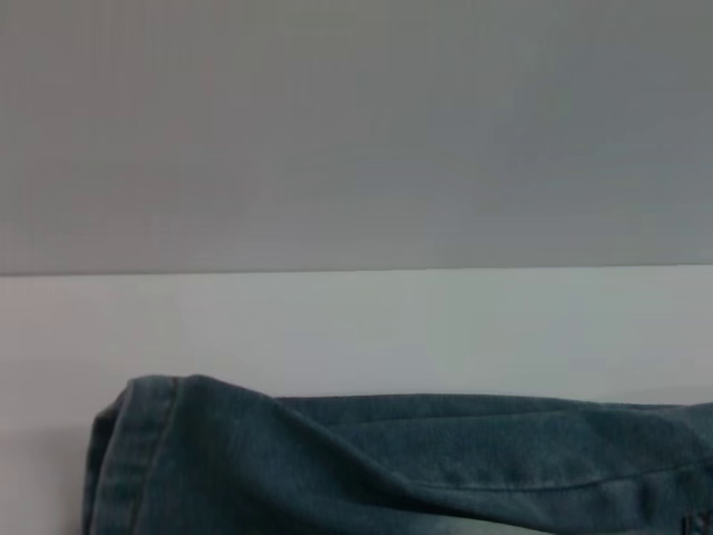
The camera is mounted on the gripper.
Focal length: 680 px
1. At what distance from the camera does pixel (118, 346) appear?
321 mm
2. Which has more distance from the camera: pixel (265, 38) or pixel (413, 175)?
pixel (413, 175)
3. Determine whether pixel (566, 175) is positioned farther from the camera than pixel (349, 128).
yes
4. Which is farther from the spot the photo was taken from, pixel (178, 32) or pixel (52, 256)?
pixel (52, 256)
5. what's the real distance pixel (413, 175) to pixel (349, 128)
51 mm
